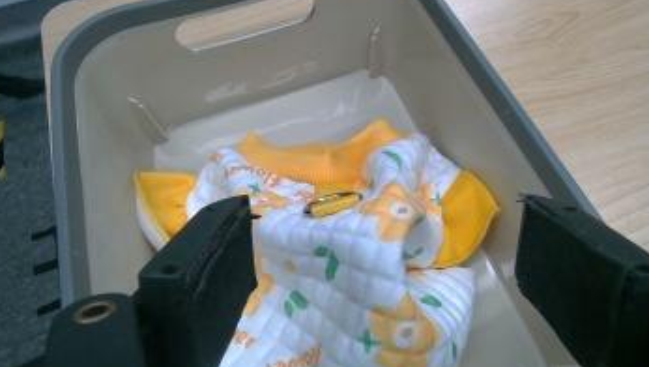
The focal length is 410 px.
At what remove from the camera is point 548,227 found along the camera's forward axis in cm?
8.5

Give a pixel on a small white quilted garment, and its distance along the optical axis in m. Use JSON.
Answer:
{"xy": [350, 291], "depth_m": 0.143}

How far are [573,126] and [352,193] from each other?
0.634ft

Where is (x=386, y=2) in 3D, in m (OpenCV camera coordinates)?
(0.038, -0.109, 0.248)

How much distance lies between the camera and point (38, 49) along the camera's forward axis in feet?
3.95

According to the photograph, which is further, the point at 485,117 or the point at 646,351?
the point at 485,117

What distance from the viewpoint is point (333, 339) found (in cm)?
14.5

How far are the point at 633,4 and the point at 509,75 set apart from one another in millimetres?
138

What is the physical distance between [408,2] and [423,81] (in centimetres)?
4.5

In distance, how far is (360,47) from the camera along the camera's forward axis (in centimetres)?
28.2

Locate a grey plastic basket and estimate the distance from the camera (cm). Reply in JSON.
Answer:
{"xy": [490, 94], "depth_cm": 18.5}

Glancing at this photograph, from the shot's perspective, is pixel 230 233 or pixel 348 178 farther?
pixel 348 178

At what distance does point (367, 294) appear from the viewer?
0.446ft

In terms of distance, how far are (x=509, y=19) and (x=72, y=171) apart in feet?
1.06

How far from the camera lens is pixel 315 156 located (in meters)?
0.23

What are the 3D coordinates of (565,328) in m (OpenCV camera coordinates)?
(0.050, 0.030, 0.080)

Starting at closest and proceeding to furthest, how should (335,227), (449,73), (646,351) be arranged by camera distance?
(646,351), (335,227), (449,73)

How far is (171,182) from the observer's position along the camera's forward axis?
0.24m

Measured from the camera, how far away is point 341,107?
0.29 meters
